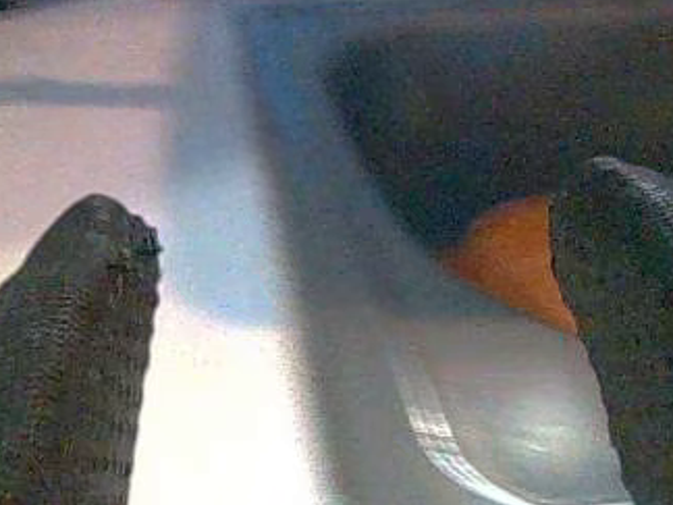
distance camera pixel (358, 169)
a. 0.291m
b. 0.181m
a.
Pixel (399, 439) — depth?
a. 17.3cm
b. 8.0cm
a.
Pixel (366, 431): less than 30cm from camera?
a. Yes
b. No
a.
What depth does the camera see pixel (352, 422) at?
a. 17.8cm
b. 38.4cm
a.
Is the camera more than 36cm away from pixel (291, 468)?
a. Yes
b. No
b.
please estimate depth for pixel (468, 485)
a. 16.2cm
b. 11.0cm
a.
